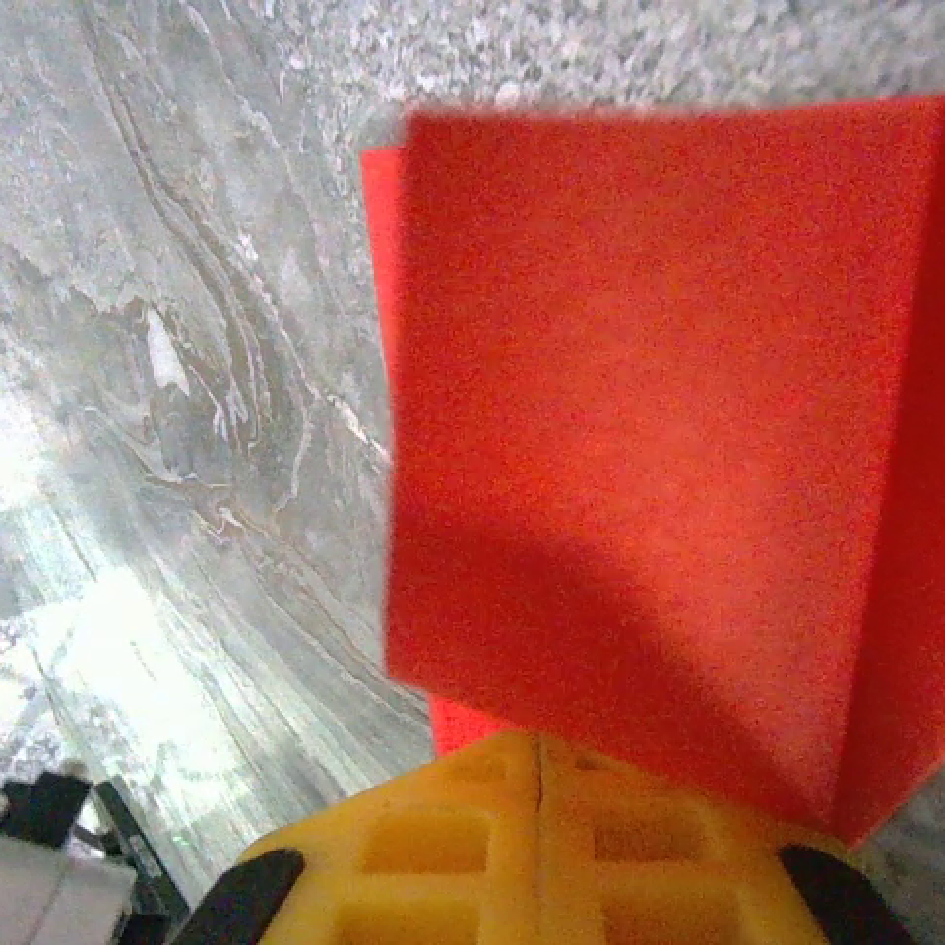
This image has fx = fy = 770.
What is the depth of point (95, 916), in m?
0.11
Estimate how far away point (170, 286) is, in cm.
14.8
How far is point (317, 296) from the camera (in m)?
0.11
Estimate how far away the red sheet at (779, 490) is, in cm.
6.1
